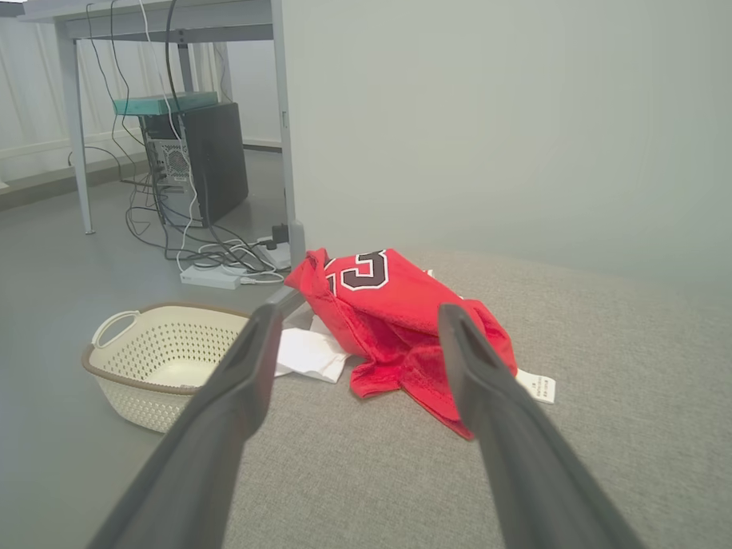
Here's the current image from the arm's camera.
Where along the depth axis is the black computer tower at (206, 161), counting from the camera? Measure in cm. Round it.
Approximately 153cm

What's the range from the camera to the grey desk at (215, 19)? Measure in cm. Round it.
Approximately 90cm

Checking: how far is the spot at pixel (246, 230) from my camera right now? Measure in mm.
Approximately 1643mm

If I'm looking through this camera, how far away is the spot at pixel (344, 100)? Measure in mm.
Approximately 826mm

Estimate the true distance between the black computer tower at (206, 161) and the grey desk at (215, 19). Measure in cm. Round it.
Approximately 71cm

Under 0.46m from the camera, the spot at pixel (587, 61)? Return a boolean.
False

